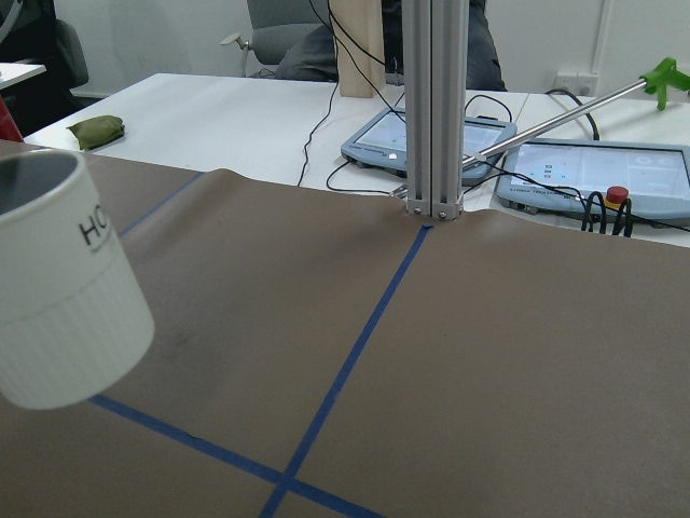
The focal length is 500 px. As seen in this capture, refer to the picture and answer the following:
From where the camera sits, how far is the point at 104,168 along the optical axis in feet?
2.840

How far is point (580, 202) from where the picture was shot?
0.755m

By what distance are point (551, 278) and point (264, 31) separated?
7.580ft

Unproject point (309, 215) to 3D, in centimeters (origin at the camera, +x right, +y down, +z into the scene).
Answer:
(-4.9, -5.7, 67.5)

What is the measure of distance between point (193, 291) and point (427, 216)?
30.0 cm

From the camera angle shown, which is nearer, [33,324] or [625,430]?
[33,324]

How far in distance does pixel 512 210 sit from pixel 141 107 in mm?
1107

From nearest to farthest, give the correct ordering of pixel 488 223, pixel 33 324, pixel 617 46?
pixel 33 324, pixel 488 223, pixel 617 46

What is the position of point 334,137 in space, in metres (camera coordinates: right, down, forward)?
(-0.026, -0.267, 1.110)

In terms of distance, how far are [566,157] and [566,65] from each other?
161.8 cm

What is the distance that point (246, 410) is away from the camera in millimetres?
438

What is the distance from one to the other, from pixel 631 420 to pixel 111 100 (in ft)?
5.111

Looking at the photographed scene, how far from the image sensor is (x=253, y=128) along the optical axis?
3.941ft

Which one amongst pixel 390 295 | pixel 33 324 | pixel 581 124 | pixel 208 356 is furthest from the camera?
pixel 581 124

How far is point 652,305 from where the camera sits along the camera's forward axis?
48.3 cm

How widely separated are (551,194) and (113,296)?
0.694m

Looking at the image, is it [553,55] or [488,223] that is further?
[553,55]

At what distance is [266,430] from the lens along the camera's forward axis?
0.420 metres

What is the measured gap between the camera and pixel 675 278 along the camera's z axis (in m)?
0.509

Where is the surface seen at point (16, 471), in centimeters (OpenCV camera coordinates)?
(-27.5, 17.8, 41.4)

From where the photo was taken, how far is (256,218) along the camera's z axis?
68.5cm

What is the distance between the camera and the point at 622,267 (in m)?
0.531

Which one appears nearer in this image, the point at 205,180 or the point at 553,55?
the point at 205,180
